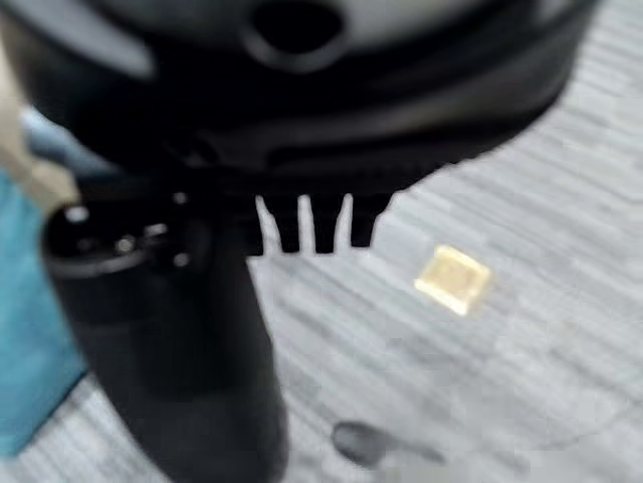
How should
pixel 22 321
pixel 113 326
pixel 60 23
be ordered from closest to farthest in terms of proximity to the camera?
pixel 60 23, pixel 113 326, pixel 22 321

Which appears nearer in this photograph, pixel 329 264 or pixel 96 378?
pixel 96 378

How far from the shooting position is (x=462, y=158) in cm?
6.3

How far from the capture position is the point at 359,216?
11.8cm

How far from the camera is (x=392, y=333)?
614 millimetres

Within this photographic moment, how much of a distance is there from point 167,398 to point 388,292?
607 mm

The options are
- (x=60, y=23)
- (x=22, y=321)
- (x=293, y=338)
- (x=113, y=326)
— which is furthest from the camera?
(x=293, y=338)

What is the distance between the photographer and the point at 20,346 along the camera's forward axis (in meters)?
0.466

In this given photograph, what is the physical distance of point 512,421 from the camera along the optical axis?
0.529m

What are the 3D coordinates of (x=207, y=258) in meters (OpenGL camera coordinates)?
(-0.026, -0.001, -0.068)

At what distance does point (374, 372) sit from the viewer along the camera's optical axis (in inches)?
23.25

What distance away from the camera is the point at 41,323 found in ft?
1.564

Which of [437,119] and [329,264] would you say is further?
[329,264]

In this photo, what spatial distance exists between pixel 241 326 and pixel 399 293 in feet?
1.970

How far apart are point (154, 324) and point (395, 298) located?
61.5 centimetres

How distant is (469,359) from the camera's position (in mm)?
575

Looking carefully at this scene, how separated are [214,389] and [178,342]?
18 millimetres

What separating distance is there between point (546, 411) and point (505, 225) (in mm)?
364

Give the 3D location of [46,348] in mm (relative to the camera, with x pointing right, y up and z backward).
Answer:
(-447, -158, -492)

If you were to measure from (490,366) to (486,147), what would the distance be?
0.624 metres

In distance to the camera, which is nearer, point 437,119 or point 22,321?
point 437,119

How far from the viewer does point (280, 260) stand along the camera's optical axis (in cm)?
70.9

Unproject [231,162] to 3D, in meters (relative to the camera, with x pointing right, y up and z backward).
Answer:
(-0.017, 0.017, -0.058)
